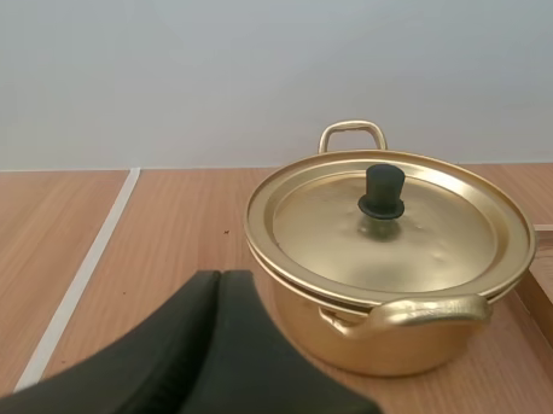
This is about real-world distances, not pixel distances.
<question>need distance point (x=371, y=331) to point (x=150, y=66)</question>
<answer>around 33.5 cm</answer>
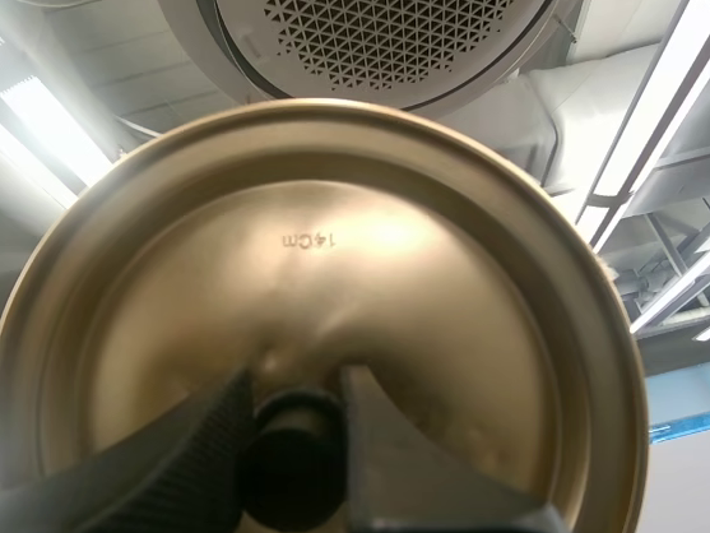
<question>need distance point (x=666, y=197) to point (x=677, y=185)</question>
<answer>around 9.1 cm</answer>
